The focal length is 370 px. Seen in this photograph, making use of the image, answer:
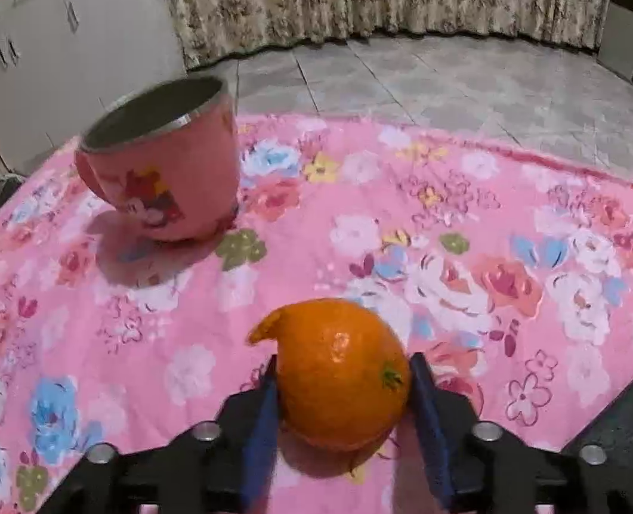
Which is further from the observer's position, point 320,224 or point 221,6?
point 221,6

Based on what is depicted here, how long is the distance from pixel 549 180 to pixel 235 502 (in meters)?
0.23

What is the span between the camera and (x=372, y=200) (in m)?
0.19

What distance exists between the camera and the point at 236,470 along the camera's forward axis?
0.222 feet

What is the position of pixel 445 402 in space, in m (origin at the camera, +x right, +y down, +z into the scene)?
(0.034, 0.039, 0.088)

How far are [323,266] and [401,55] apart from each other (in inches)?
73.59

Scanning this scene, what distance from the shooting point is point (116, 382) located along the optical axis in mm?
139

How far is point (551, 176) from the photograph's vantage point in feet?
0.63

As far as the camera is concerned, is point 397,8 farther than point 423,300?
Yes

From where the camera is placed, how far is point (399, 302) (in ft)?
0.49

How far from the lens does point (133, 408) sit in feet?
0.43

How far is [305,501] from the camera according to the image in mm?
102

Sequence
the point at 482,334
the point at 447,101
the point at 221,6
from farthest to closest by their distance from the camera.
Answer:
1. the point at 221,6
2. the point at 447,101
3. the point at 482,334

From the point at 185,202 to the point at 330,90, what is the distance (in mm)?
1411

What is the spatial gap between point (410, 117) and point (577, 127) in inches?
27.74

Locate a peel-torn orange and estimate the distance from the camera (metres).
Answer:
(340, 372), 0.095 metres

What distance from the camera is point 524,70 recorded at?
1516mm

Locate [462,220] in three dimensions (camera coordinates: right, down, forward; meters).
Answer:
(0.073, -0.018, 0.174)
